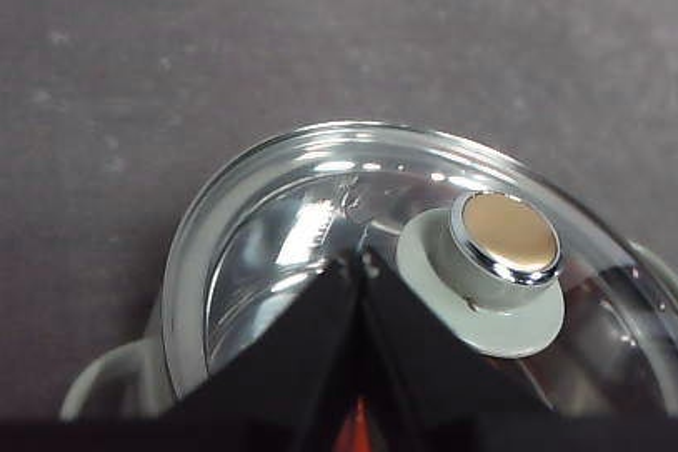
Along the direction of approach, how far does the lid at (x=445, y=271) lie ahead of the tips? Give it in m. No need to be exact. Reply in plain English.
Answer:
The remaining forward travel before the fingers are even with the lid at (x=445, y=271) is 0.13 metres.
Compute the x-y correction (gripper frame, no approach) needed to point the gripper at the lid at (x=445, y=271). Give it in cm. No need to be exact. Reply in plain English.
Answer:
The alignment correction needed for the lid at (x=445, y=271) in the tool frame is 3 centimetres right and 8 centimetres down.
